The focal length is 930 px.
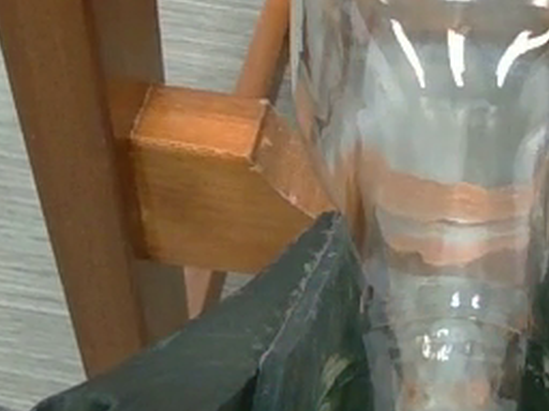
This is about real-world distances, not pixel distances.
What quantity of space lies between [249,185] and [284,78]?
19.4cm

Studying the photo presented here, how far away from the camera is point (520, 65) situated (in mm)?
126

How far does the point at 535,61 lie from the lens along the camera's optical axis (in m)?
0.126

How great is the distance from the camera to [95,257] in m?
0.188

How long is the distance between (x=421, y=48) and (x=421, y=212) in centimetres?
2.3

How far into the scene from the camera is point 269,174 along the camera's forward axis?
17.2 centimetres

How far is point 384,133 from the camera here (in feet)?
0.424

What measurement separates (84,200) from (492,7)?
0.275ft

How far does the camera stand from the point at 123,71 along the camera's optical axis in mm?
160

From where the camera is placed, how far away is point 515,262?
0.122 meters

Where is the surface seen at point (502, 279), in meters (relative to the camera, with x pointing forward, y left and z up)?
(0.121, -0.030, -0.010)

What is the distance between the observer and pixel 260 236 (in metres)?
0.182

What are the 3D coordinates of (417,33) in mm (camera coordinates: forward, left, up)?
(127, -20, 24)

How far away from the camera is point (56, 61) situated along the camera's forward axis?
150mm

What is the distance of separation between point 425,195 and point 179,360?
1.84 inches

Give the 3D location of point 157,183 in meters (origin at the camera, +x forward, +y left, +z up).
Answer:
(0.176, 0.020, 0.004)

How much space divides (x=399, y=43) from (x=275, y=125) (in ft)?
0.167
